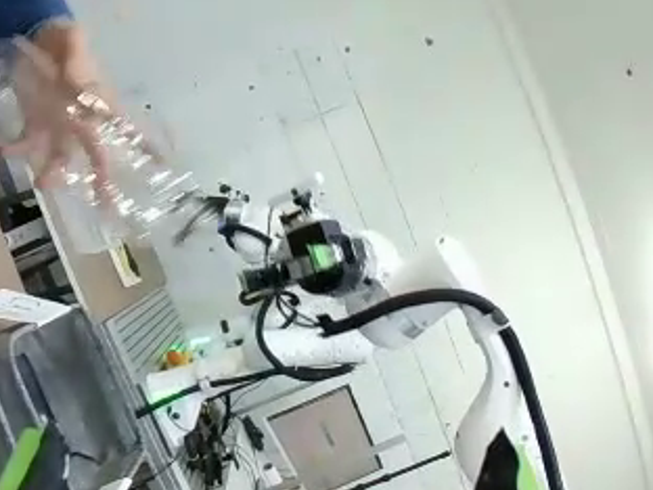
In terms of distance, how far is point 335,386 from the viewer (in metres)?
2.95

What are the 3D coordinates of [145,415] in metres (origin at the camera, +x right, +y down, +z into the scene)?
(-0.471, 0.451, 1.927)

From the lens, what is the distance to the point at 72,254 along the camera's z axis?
1.94 meters

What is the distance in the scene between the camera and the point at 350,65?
11.606 ft

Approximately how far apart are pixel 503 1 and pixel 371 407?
2.00 m

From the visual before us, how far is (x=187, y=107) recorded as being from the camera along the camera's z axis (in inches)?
139.04

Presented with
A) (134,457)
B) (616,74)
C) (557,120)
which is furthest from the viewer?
(557,120)

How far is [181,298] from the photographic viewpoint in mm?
3373

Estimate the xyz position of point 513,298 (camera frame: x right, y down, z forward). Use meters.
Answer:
(0.912, 0.252, 3.610)

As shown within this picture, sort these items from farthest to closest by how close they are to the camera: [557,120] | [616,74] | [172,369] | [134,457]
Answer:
[557,120], [616,74], [172,369], [134,457]

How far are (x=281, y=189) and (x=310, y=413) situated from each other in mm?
1131

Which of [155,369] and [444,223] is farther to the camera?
[444,223]

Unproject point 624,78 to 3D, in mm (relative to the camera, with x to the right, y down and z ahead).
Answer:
(1146, -627, 2707)

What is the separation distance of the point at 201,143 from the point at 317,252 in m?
2.74

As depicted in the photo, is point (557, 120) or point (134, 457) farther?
point (557, 120)

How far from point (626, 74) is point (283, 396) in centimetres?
183.9

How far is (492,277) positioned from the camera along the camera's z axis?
3.60m

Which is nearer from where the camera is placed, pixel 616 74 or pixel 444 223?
pixel 616 74

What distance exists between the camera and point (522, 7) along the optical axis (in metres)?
3.28

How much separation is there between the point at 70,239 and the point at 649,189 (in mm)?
2180

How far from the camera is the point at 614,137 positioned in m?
2.97

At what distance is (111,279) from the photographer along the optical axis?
7.323ft

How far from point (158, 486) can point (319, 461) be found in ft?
3.55
